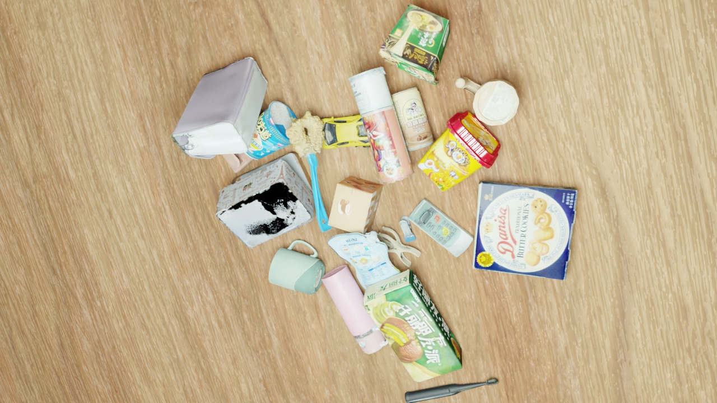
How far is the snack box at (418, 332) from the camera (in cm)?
108.5
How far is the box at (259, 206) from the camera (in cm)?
112.7
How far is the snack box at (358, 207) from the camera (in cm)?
107.0
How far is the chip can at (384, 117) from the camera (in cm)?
99.6
